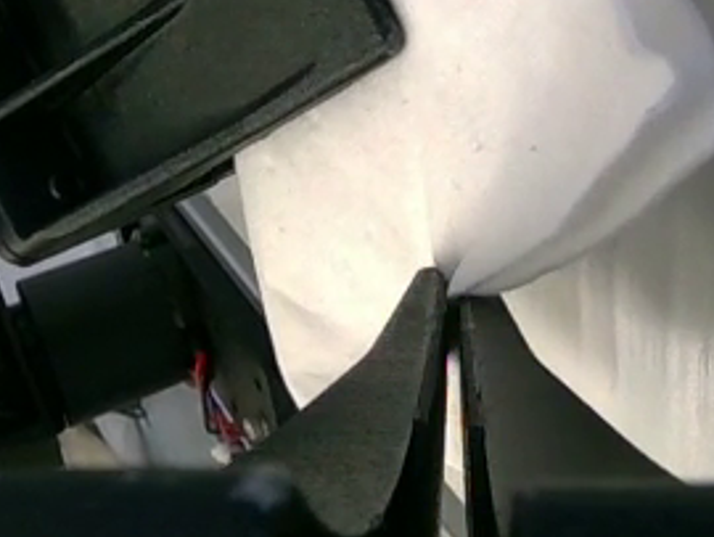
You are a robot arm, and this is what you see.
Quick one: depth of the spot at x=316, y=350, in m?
0.184 m.
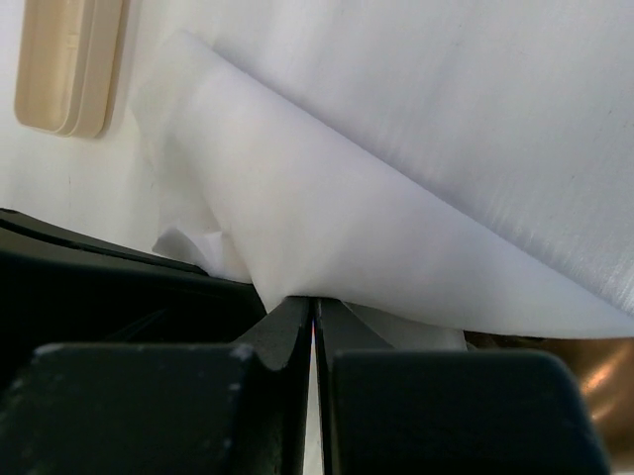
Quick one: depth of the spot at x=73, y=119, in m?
0.187 m.
